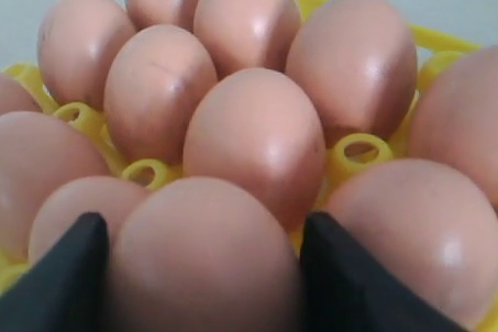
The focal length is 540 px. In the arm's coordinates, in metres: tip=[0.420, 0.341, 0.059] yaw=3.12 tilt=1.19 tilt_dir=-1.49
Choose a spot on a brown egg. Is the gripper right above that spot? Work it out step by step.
Brown egg: at (202, 285)
Where the gripper would land: (207, 252)
Gap right in the picture ~ 0.004 m
Gap up in the picture ~ -0.019 m
Picture right, in the arm's axes = (cos(yaw), sin(yaw)) = (cos(3.12), sin(3.12)) = (-1.000, 0.022)
Picture up, in the arm's axes = (-sin(yaw), cos(yaw)) = (-0.022, -1.000)
Move = gap right * picture right + gap up * picture up = 0.004 * (-1.000, 0.022) + (-0.019) * (-0.022, -1.000) = (-0.004, 0.019) m
New position = tip + move = (0.420, 0.341) + (-0.004, 0.019) = (0.416, 0.360) m
Distance to move = sqrt((-0.004)**2 + 0.019**2) = 0.019 m
Lined up (within 0.02 m)? 0.019 < 0.02, so yes
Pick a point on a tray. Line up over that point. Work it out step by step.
Tray: at (360, 155)
Where the gripper would land: (207, 252)
Gap right in the picture ~ 0.042 m
Gap up in the picture ~ 0.048 m
Picture right, in the arm's axes = (cos(yaw), sin(yaw)) = (cos(3.12), sin(3.12)) = (-1.000, 0.022)
Picture up, in the arm's axes = (-sin(yaw), cos(yaw)) = (-0.022, -1.000)
Move = gap right * picture right + gap up * picture up = 0.042 * (-1.000, 0.022) + 0.048 * (-0.022, -1.000) = (-0.043, -0.047) m
New position = tip + move = (0.420, 0.341) + (-0.043, -0.047) = (0.377, 0.294) m
Distance to move = sqrt((-0.043)**2 + (-0.047)**2) = 0.064 m
Already lined up (within 0.02 m)? 0.064 >= 0.02, so no
